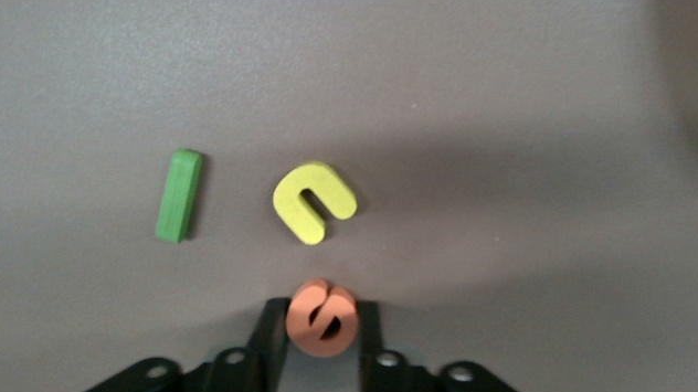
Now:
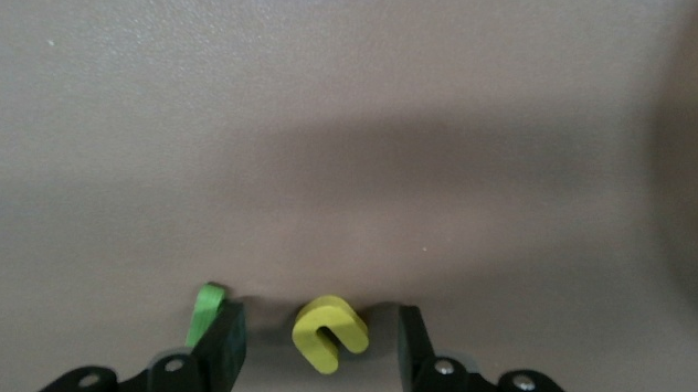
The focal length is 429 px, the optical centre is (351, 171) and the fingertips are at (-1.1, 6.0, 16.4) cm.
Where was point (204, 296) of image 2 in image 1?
[178, 159]
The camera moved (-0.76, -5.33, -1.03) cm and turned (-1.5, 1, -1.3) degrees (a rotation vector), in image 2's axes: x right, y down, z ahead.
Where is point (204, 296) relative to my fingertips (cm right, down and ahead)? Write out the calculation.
Match in image 1: (178, 159)
Lens distortion: small
Corrected for the turn = (178, 159) rotated by (1.5, -1, 1.3) degrees = (169, 144)
Parallax in y = 144 - 296 = -152 px
Pixels from centre = 144 - 171 = -27 px
Depth = (focal length * move down - pixels from centre * move ahead) / parallax = (429 * (-5.33) - (-27) * (-1.03)) / (-152) = (-2286.57 - 27.81) / (-152) = -2314.38 / (-152) = 15.2 cm
Right of the camera = (x - centre x) * depth / focal length = (204 - 351) * 15.2 / 429 = -5.2 cm
Down from the camera = (y - centre y) * depth / focal length = (296 - 171) * 15.2 / 429 = 4.4 cm
From the fingertips = (right, down, depth) - fingertips = (-5.2, 4.4, 15.2) - (-1.1, 6.0, 16.4) = (-4.1, -1.6, -1.2) cm
Between the fingers? maybe
